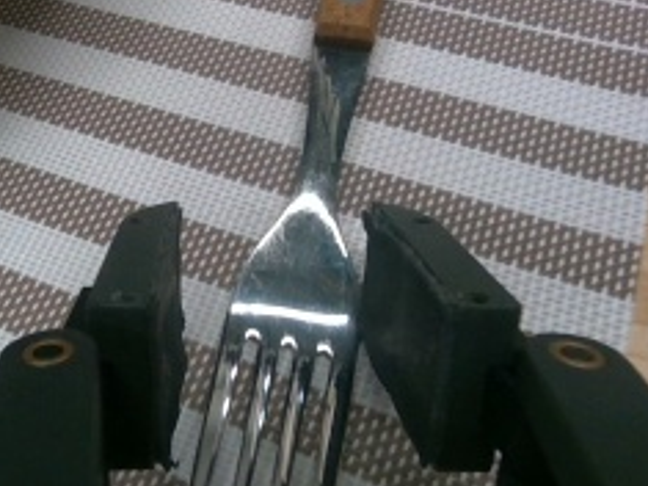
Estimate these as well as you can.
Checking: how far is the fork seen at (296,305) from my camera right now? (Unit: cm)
9.6
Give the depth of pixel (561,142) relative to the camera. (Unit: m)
0.129
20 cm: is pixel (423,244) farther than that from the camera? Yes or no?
no
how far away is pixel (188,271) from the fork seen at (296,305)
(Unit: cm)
2.8
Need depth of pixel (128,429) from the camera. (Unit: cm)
7.0
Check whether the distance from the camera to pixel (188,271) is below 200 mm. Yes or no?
yes
